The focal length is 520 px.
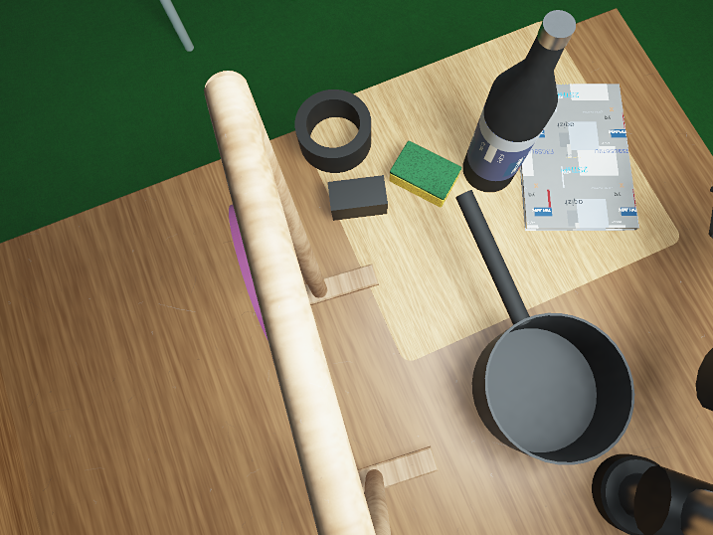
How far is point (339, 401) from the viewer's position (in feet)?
2.250

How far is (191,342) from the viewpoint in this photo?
71.2 cm

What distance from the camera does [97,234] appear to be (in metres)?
0.756

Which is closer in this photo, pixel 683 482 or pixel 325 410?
pixel 325 410

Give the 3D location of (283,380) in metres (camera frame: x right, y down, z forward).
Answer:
(-0.030, 0.047, 0.216)

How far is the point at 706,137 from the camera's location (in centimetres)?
155.2

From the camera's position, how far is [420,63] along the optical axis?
1646 millimetres

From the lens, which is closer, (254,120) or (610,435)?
(254,120)

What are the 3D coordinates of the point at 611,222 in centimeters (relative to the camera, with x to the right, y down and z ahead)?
(35.8, -6.3, 72.5)

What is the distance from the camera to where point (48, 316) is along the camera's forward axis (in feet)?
2.385

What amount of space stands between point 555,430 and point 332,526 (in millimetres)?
547

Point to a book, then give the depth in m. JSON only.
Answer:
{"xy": [581, 165], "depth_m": 0.748}

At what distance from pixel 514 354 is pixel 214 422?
0.405 meters

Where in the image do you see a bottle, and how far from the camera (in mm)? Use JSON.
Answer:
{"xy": [517, 108], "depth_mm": 560}

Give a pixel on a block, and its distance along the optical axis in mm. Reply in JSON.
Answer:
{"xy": [358, 197], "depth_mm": 715}

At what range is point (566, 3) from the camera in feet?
5.535

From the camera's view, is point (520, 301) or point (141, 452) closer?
point (520, 301)

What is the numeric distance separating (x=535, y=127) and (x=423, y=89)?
0.267 metres

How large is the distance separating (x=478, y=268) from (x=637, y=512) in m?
0.339

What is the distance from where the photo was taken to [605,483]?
618 mm
